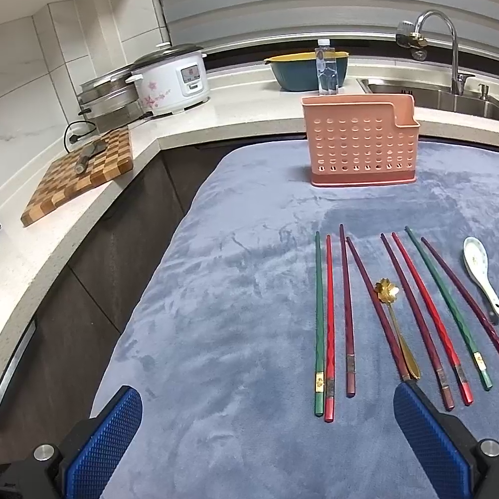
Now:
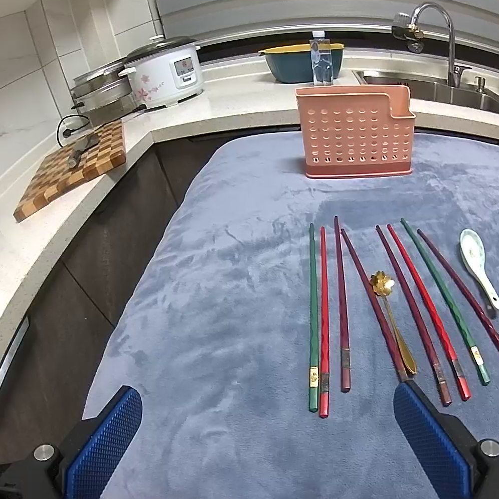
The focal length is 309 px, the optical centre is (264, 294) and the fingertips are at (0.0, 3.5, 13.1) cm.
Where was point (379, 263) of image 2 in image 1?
[384, 270]
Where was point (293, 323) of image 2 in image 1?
[299, 329]
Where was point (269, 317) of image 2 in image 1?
[276, 323]
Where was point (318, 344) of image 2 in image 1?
[323, 350]
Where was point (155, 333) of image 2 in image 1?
[163, 338]
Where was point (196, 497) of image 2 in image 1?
out of view
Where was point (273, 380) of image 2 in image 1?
[281, 384]
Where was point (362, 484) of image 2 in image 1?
[366, 487]
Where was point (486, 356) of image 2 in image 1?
[488, 361]
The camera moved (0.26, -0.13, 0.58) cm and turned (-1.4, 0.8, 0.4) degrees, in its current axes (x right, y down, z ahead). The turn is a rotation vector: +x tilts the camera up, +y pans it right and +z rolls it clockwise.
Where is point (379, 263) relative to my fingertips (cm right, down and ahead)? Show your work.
Same point in image 1: (384, 270)
Lens distortion: small
Without the rotation = (384, 270) rotated by (1.4, -0.8, -0.4) degrees = (379, 262)
Shift in y = 262 - 263 = -1 px, too small to triangulate
Estimated depth ≈ 33.9 cm
Right of the camera ≈ 13.2 cm
Down from the camera ≈ -3.6 cm
From the fingertips = (right, down, depth) - fingertips = (13.2, -3.6, 33.9) - (0.0, 3.5, 13.1) = (13.2, -7.1, 20.8) cm
Would the fingertips close on that exact spot? no
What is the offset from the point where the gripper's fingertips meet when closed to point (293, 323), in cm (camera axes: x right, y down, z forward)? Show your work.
Same point in image 1: (299, 329)
Lens distortion: small
Without the rotation = (299, 329) rotated by (1.4, -0.8, -0.4) degrees = (295, 321)
Shift in x = 295 - 293 = 2 px, too small to triangulate
Estimated depth ≈ 30.5 cm
Right of the camera = (x - centre x) · depth / focal length = (293 - 264) · 30.5 / 309 = 2.9 cm
Down from the camera = (y - centre y) · depth / focal length = (323 - 294) · 30.5 / 309 = 2.9 cm
From the fingertips = (right, down, depth) - fingertips = (2.9, 2.9, 30.5) - (0.0, 3.5, 13.1) = (2.9, -0.6, 17.4) cm
Would the fingertips close on that exact spot? no
